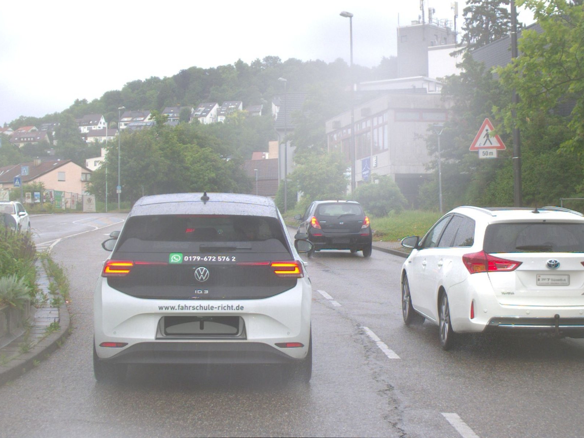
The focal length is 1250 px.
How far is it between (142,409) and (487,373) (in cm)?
359

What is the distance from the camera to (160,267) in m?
9.15

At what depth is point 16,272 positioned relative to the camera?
13.9 m

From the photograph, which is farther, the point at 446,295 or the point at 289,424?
the point at 446,295

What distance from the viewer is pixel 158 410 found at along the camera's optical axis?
29.9ft

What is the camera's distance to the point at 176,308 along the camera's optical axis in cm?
920

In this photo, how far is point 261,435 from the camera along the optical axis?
8597 mm

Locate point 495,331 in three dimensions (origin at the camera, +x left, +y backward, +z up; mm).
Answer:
(-1845, -11372, -1011)

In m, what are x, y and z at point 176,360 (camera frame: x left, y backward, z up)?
(0.85, -9.22, -1.04)

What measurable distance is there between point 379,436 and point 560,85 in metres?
19.9

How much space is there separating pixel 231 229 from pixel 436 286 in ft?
15.6

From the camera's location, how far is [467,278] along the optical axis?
39.3ft

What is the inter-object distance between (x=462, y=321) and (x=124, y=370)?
377 cm

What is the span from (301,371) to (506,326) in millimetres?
2734

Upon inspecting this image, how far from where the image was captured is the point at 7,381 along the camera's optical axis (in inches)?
383

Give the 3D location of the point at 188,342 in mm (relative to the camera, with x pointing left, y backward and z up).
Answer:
(760, -9130, -896)

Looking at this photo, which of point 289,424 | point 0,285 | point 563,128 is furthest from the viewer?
point 563,128

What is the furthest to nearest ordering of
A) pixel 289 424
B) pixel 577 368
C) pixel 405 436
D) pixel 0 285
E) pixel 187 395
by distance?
pixel 0 285 > pixel 577 368 > pixel 187 395 > pixel 289 424 > pixel 405 436

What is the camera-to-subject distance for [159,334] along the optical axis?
9188 mm

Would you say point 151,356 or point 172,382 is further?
point 172,382

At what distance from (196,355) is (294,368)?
2.43 ft

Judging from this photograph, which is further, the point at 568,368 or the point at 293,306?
the point at 568,368

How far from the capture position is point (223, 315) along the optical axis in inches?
361
